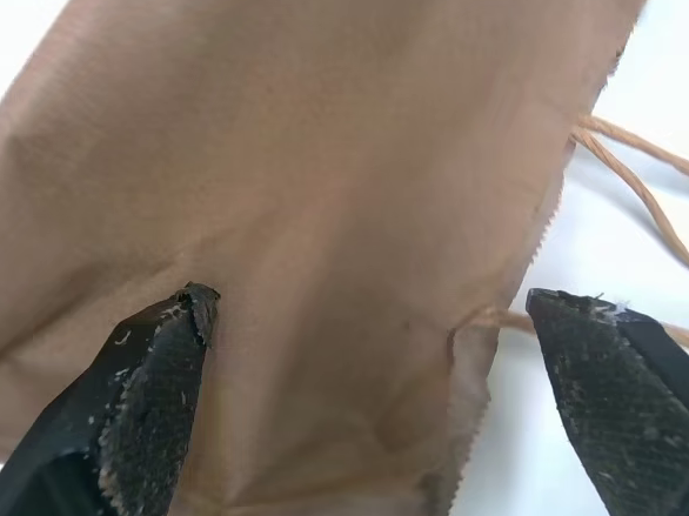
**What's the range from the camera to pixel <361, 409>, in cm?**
10.3 centimeters

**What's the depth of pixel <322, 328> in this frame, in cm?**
10.4 centimeters

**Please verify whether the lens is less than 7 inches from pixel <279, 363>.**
yes

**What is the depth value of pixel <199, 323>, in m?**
0.089 meters

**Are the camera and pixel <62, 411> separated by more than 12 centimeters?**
no

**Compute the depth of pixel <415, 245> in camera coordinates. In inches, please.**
4.1 inches

